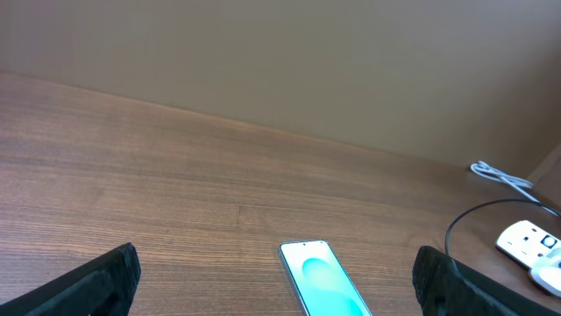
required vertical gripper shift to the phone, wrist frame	Down 7.4 inches
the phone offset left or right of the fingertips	Right 1.9 inches
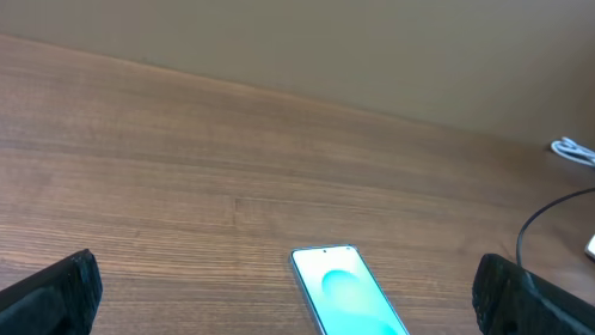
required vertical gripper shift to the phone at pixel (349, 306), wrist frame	Down 7.3 inches
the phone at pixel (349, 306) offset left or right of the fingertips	Right 1.8 inches
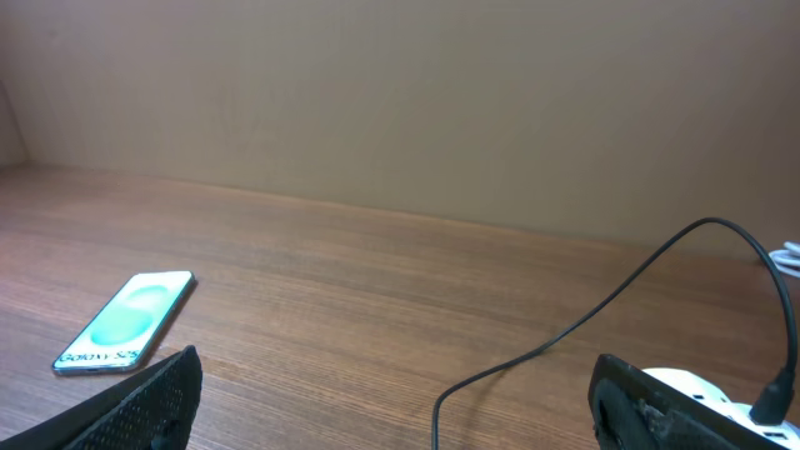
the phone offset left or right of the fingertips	Left 9.9 inches
